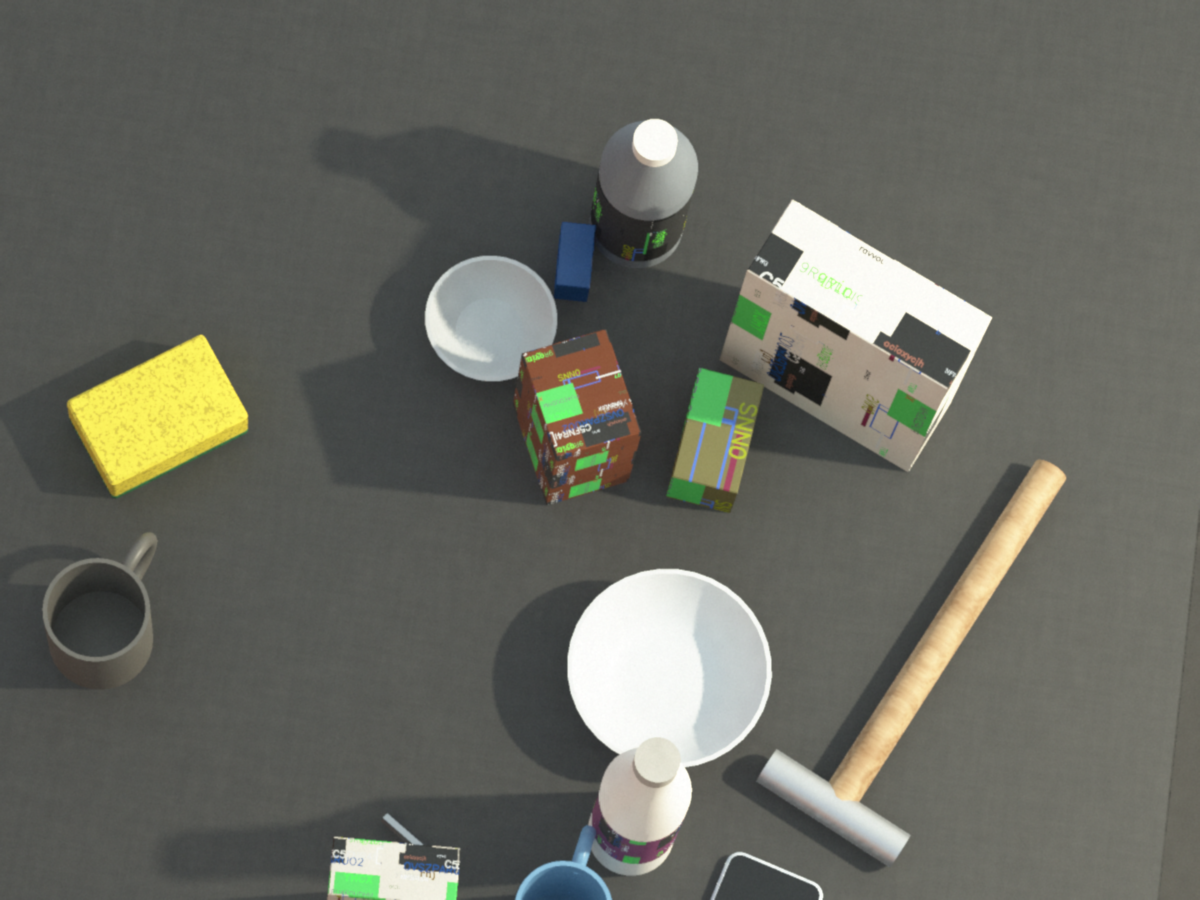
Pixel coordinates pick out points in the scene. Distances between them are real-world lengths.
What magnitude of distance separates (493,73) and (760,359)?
0.301 meters

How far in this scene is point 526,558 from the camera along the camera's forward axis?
316.4cm

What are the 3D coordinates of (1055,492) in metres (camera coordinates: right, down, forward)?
(0.323, 0.030, 3.186)

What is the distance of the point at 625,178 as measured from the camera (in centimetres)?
310.5

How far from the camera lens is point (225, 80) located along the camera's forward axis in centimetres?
325.1

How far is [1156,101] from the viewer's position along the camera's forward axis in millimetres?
3297

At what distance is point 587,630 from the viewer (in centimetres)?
311.9

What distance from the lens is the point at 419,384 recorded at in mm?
3196

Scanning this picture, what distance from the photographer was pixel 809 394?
10.412ft

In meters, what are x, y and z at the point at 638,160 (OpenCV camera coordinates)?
(0.027, -0.199, 3.092)

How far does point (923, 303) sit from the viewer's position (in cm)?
302.8

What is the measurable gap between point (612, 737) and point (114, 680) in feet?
1.135

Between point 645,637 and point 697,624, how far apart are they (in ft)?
0.123

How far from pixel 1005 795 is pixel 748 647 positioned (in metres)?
0.208

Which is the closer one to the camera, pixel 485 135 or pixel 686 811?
pixel 686 811
